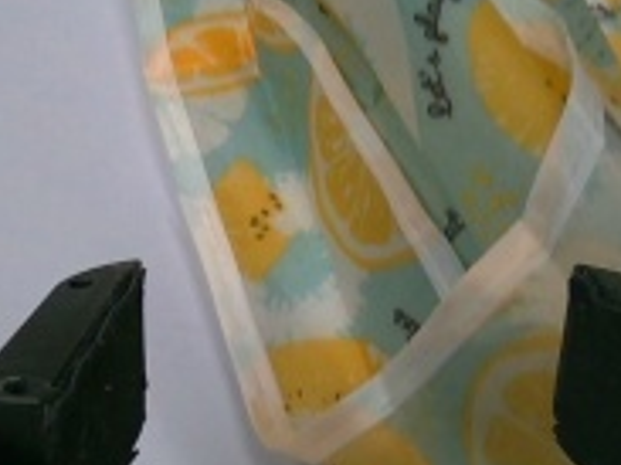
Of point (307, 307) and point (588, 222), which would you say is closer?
point (588, 222)

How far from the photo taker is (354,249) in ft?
0.514

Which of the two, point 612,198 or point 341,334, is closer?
point 612,198

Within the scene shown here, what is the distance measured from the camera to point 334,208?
162 mm

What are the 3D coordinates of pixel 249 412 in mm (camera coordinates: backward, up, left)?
(-152, -37, 13)

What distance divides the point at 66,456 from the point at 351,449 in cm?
7.6

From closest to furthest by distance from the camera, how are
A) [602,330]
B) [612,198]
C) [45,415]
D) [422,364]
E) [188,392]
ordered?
[45,415]
[602,330]
[612,198]
[422,364]
[188,392]

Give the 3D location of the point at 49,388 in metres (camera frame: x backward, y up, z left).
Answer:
(-0.068, -0.015, 0.025)

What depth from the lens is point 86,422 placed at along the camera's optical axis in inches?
2.93

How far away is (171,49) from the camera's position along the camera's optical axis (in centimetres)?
19.1

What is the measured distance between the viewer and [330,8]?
0.152 meters

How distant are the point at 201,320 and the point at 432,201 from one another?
58 mm

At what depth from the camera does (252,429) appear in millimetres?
150

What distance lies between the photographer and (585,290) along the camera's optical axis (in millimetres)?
107

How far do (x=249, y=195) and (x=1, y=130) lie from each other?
0.073 m

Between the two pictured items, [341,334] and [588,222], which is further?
[341,334]

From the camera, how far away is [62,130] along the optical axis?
0.190m

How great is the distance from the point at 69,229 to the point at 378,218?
76 mm

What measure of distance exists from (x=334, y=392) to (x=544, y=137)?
0.065 meters

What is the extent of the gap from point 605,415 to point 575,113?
47 millimetres

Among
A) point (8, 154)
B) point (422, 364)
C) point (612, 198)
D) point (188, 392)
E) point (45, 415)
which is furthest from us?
point (8, 154)

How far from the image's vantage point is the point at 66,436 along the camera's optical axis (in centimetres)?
6.9

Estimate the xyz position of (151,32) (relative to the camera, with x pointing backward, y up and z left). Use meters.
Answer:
(-0.195, 0.053, 0.042)
